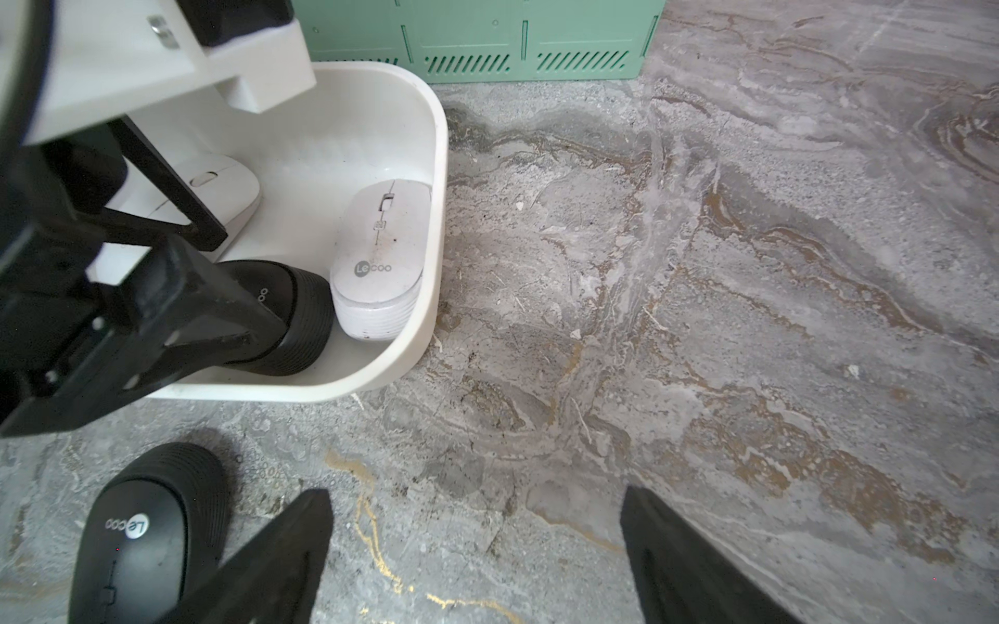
* **Euclidean distance to the white storage box at (359, 133) from fingertips:** 215 millimetres.
* **depth at the black mouse at (154, 531):** 162 millimetres.
* **EE-frame vertical error the white mouse at (376, 271):** 20 millimetres up.
* **fingertip centering move for the black mouse at (154, 531):** 152 millimetres left / 72 millimetres down.
* **the white mouse at (376, 271) sideways distance from gripper:** 57 millimetres left.
* **forward distance from the gripper tips along the gripper's axis to the white mouse at (376, 271):** 112 millimetres.
